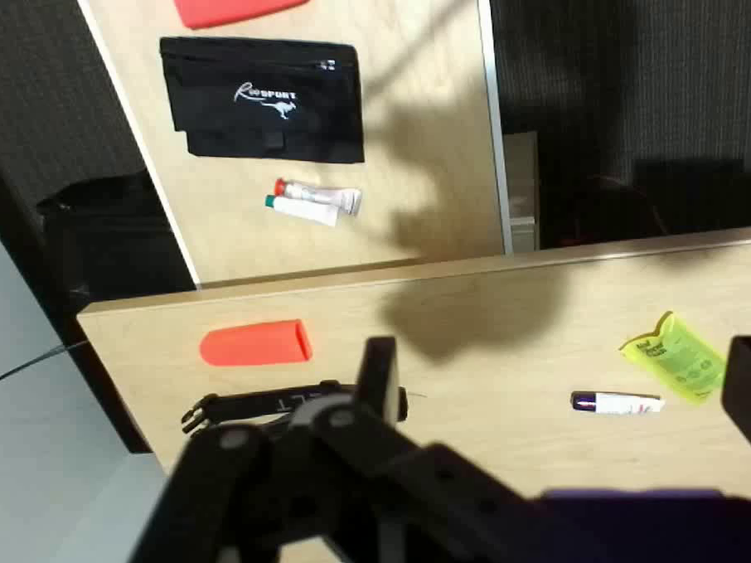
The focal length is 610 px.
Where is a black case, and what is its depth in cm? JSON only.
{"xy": [261, 92], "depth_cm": 53.0}
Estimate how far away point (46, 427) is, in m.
1.471
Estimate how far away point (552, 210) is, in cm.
131.5
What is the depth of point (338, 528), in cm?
11.6
